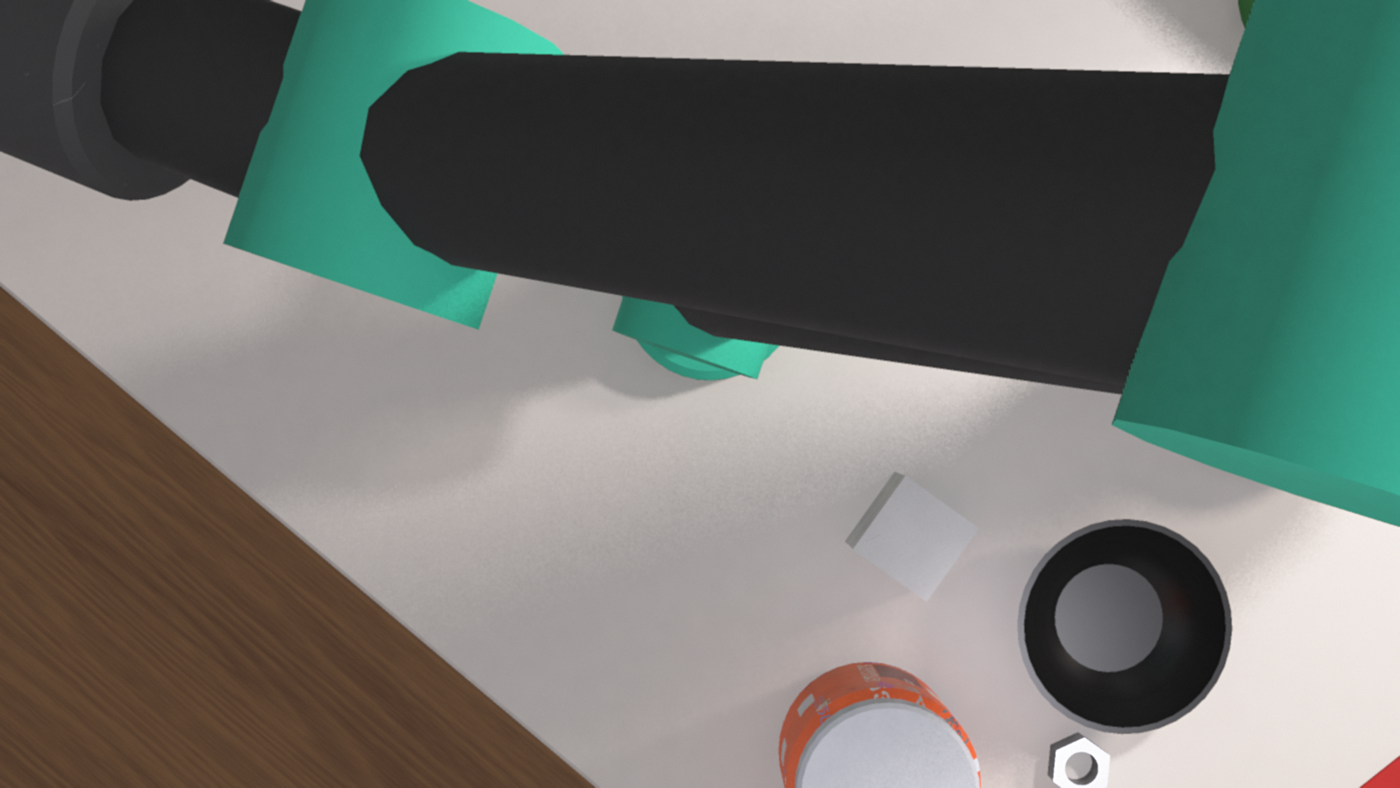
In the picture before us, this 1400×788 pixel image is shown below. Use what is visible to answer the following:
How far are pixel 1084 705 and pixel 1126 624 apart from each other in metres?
0.047

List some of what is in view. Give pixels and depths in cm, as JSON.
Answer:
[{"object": "cube", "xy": [911, 535], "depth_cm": 74.0}]

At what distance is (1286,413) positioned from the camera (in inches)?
7.63

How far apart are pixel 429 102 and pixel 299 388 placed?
46.8cm

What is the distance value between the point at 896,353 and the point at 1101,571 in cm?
42.0

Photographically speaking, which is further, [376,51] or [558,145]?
[376,51]

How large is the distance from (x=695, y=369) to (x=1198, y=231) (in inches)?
21.15

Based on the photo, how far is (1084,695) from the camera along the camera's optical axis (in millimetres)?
766

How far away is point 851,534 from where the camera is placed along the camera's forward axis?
77.6cm

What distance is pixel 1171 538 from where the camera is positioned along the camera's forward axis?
750 mm

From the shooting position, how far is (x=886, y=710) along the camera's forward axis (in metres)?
0.687

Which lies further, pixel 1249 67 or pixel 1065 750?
pixel 1065 750

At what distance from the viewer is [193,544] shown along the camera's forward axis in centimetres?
158.8

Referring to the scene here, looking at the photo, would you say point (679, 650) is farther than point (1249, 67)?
Yes

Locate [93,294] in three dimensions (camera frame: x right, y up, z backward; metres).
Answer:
(-0.295, 0.048, -0.782)

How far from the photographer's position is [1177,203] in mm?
218

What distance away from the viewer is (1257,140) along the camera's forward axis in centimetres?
20.7

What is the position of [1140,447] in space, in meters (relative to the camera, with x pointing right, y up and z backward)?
(0.214, -0.026, -0.782)
